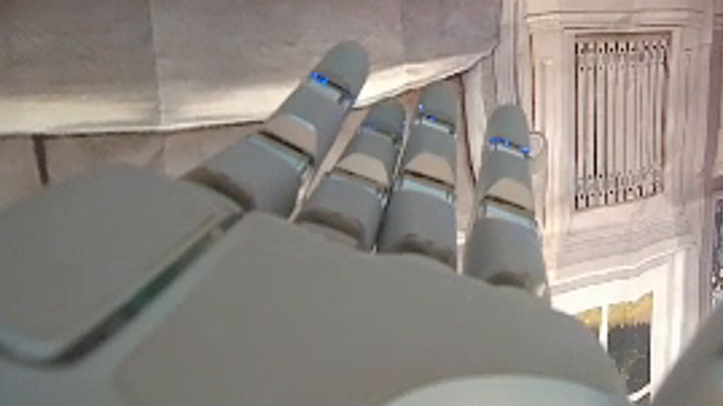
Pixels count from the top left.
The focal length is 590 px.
The spot at (536, 173) sits 25 inches from the camera.
The direct distance between the spot at (512, 41) and the spot at (133, 162) works out to 14 inches.
The distance between the lens and the spot at (646, 146) is 26 inches.
The additional distance from the camera to the spot at (512, 41), beyond the spot at (138, 17), is 3 inches.
The z-distance from the camera to the spot at (651, 350) is 29 inches.
